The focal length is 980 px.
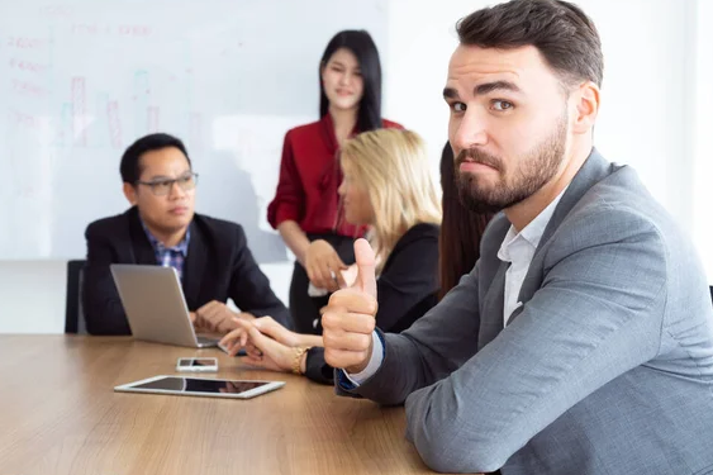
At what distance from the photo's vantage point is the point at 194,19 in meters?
4.60

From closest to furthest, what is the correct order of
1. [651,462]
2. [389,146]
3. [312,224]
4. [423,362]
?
1. [651,462]
2. [423,362]
3. [389,146]
4. [312,224]

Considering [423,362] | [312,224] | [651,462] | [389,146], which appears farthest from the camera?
[312,224]

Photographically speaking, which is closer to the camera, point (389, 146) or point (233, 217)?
point (389, 146)

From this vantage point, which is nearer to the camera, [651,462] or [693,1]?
[651,462]

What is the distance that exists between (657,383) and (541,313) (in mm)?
233

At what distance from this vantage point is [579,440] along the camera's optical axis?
136 cm

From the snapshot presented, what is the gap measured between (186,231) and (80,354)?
3.59 ft

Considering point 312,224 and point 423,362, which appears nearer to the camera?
point 423,362

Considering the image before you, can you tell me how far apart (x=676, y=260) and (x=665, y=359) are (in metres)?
0.14

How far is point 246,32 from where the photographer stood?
4622mm

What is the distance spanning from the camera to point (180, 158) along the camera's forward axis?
12.0ft

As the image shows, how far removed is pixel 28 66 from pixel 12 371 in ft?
9.00

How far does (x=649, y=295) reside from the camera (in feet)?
4.29

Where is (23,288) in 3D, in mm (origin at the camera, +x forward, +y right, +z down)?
(4729, -1605, 244)

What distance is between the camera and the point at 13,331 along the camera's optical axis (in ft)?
15.4

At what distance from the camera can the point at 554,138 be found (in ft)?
5.12

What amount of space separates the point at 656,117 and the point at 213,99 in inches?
85.3

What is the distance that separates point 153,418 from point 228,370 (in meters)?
0.61

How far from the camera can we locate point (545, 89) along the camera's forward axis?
156 cm

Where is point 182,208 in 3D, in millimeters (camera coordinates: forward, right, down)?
(3433, -608, -102)

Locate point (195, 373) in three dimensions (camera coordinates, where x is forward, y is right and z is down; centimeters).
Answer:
(216, -35, 30)

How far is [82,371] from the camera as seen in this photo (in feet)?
6.92
